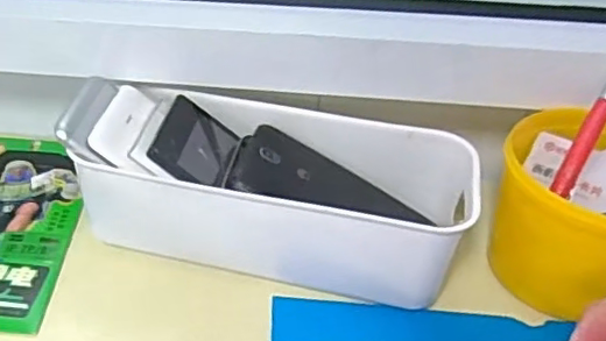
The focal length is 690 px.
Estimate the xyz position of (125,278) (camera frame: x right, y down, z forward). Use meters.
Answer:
(-0.115, 0.070, 0.439)

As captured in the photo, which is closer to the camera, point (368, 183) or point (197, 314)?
point (197, 314)

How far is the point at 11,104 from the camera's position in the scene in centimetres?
53.0

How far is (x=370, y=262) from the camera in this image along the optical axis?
0.426 meters

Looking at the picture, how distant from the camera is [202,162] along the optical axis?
44.1 cm

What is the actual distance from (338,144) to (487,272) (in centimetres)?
12.7

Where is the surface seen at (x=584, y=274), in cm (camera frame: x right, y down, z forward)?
(15.7, 5.8, 42.2)

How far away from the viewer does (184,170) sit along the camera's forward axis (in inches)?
16.72

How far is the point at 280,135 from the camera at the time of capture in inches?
18.58

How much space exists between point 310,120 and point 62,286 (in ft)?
0.648

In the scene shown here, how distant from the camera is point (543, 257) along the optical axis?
42.7 centimetres

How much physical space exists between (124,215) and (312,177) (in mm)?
126

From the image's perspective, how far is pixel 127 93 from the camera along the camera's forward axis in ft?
1.505

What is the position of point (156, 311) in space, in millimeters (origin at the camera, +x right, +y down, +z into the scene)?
(-91, 88, 425)

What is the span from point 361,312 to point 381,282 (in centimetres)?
2.9

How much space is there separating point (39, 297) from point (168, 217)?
9.6 centimetres

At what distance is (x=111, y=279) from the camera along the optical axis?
0.437 m

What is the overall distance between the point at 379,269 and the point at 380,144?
0.300 feet

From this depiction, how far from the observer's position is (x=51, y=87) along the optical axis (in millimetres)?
532
